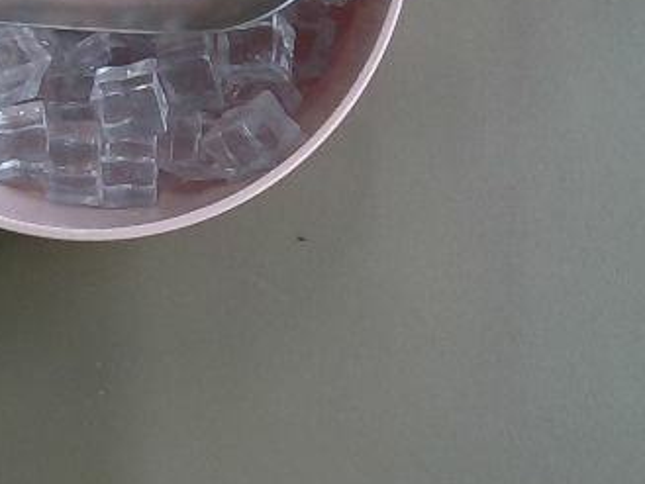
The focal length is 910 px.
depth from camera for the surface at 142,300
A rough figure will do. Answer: ~37cm
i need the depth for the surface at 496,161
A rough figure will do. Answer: ~39cm
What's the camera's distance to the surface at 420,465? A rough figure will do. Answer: ~38cm
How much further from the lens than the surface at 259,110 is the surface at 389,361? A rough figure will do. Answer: ~6cm
